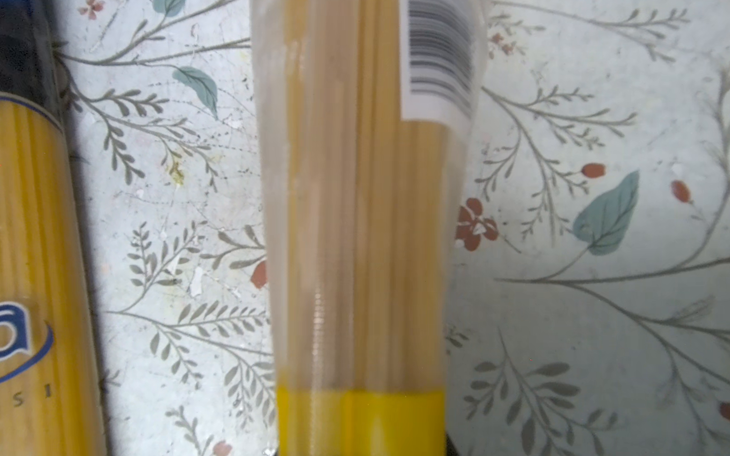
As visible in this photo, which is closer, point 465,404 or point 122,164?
point 465,404

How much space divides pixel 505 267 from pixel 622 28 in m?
0.099

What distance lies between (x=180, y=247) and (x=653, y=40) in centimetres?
19.7

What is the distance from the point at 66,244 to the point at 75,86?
6.6 cm

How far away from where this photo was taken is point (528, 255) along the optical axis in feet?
0.362

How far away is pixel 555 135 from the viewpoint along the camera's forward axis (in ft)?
0.379

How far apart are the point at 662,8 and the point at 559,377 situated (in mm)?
138

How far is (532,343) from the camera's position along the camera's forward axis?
10.6 cm

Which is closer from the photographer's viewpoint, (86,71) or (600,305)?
(600,305)

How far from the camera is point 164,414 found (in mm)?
111

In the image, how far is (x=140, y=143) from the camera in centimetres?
12.6

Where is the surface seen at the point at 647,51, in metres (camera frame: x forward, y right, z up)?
(0.118, 0.108, 0.063)

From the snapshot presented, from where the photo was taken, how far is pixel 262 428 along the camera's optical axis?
4.26 inches

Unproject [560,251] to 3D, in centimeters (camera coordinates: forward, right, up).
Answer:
(11.0, 7.1, -0.8)

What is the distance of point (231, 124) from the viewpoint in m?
0.125

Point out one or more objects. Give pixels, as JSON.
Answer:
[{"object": "yellow-and-clear bag", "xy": [362, 255]}]

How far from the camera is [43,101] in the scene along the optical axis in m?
0.119
